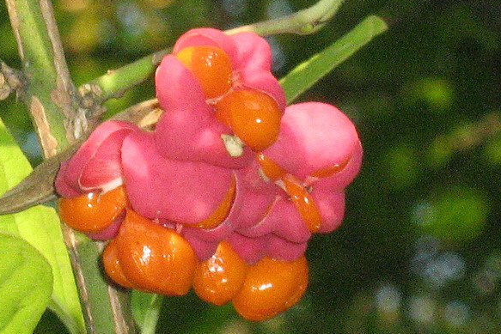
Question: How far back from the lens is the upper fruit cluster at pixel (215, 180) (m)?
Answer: 0.123 meters

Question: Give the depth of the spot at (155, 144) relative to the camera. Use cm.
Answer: 12.4 centimeters

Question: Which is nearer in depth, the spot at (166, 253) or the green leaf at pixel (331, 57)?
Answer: The spot at (166, 253)

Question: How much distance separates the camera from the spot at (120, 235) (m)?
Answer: 0.125 meters

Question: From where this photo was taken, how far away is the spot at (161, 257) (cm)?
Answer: 12.4 centimeters

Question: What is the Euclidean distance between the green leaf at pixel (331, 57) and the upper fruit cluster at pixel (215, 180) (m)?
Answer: 0.028 meters

